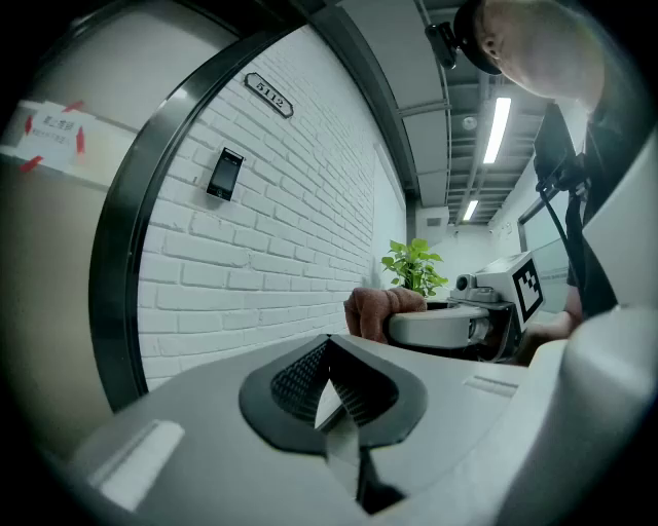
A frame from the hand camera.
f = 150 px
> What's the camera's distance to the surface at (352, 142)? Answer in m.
1.065 m
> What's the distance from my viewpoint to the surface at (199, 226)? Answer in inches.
13.2 in
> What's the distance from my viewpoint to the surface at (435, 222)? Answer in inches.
143.1 in
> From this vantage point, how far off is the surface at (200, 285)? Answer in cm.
34.2 cm
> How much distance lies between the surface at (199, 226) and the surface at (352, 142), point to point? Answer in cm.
125.0 cm
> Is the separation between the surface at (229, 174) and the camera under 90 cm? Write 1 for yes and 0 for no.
1
